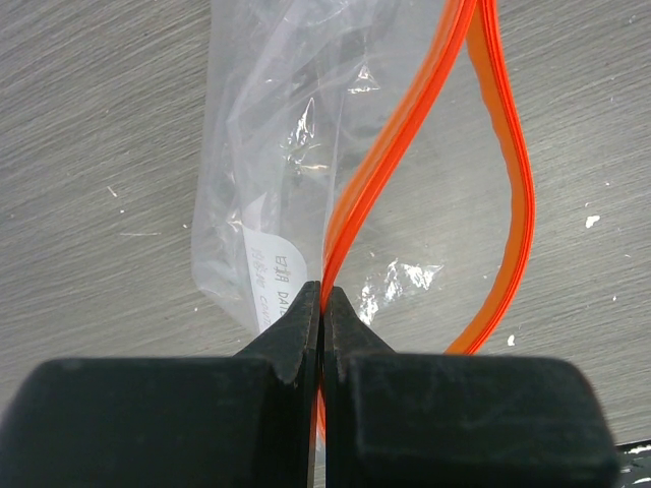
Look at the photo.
Operator: Depth reading at the point at (167, 14)?
A. 0.175 m B. 0.287 m
Robot: B.
Operator: Estimate how far from the lens the point at (536, 75) is.
A. 0.442 m B. 0.265 m
Robot: B.
Operator: Give me the depth of the point at (556, 40).
A. 0.160 m B. 0.259 m C. 0.099 m D. 0.419 m
Robot: B.
Operator: Guess how far the point at (629, 50) is from the lens.
A. 0.410 m B. 0.255 m
Robot: B.
Operator: What depth would a depth sensor at the camera report for the point at (327, 168)?
A. 0.488 m B. 0.302 m
Robot: B.
